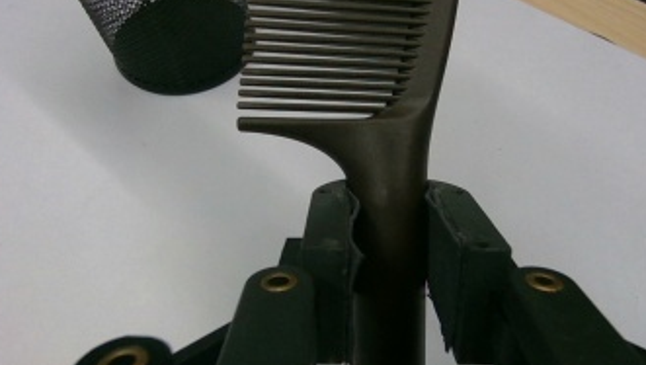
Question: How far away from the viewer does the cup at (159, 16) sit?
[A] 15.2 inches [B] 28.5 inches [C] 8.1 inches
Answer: [C] 8.1 inches

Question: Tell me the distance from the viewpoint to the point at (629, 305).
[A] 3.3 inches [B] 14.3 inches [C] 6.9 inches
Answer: [C] 6.9 inches

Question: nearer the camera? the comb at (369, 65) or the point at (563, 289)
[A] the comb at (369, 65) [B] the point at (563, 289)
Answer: [B] the point at (563, 289)

